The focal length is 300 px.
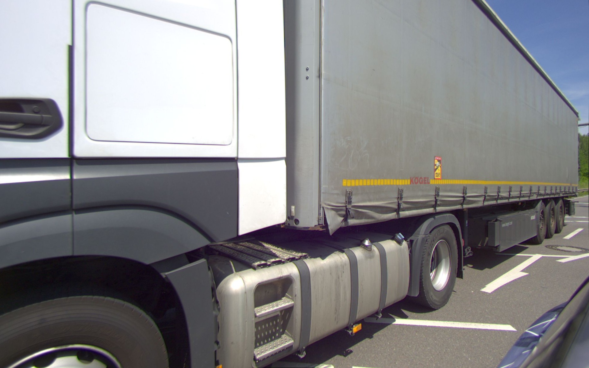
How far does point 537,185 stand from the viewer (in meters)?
6.55

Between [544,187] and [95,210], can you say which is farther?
[544,187]

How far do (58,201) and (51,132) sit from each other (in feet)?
0.90

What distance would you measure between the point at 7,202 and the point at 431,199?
3.37 m

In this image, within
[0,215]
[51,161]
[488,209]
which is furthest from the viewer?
[488,209]

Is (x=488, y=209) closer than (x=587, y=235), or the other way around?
(x=488, y=209)

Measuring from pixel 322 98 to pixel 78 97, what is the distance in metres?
1.64

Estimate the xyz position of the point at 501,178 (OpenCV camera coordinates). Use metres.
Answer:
(3.39, -0.03, 4.90)

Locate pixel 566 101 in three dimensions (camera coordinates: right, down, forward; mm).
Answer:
(8106, -2250, 8950)

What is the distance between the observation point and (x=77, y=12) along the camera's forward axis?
4.15ft

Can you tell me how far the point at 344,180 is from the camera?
2405mm

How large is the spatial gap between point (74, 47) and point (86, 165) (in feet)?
1.55

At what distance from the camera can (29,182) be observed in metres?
1.18

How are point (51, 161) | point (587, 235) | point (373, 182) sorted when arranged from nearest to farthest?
point (51, 161) → point (373, 182) → point (587, 235)

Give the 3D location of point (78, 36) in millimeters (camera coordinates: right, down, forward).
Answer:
(-885, -575, 1269)

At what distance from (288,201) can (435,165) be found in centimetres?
181

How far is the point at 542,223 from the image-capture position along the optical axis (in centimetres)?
714

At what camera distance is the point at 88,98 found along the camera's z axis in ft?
4.31

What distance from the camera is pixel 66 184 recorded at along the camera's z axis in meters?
1.27

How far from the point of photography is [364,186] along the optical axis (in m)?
2.71

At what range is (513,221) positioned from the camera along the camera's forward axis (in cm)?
544

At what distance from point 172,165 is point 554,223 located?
33.6 feet

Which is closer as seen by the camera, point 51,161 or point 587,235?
point 51,161
